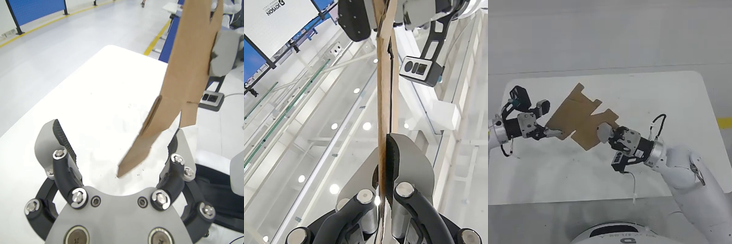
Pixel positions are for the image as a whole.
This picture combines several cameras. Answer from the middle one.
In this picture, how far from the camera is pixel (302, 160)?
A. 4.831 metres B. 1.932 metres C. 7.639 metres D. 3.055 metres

A.

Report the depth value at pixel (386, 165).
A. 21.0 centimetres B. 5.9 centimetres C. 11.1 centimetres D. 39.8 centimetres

C.

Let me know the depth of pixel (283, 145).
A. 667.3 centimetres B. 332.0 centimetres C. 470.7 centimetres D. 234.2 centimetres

C.

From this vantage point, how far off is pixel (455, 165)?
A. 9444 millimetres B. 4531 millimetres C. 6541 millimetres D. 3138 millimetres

D.

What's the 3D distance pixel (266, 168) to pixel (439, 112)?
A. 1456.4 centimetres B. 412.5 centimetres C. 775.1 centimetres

B.

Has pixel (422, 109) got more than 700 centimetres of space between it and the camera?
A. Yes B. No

B.

